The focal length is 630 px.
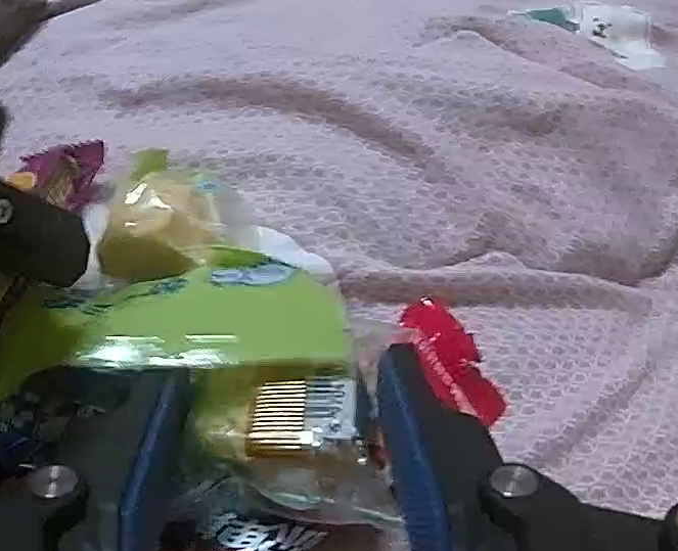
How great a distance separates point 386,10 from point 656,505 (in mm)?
237

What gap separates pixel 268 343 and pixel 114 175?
0.10 m

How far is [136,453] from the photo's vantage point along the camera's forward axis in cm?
8.5

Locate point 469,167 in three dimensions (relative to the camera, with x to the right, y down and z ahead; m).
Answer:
(0.042, -0.034, 0.195)

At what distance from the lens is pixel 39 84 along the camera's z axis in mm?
214

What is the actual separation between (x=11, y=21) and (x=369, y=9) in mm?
167

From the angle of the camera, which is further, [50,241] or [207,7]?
[207,7]

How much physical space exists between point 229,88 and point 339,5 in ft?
0.34

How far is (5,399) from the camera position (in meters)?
0.10

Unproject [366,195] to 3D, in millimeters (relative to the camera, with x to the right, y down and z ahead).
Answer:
(8, -23, 183)

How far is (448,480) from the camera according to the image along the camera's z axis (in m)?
0.08

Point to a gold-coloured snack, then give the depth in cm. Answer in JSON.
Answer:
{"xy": [282, 416], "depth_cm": 10.4}

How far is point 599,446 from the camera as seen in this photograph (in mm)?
150

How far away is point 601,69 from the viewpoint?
241 mm

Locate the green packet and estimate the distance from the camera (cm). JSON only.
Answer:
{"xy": [171, 314], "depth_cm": 11.6}

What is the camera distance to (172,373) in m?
0.10

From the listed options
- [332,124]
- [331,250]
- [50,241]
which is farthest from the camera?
[332,124]

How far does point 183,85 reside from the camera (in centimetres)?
20.8

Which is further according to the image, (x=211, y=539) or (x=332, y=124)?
(x=332, y=124)
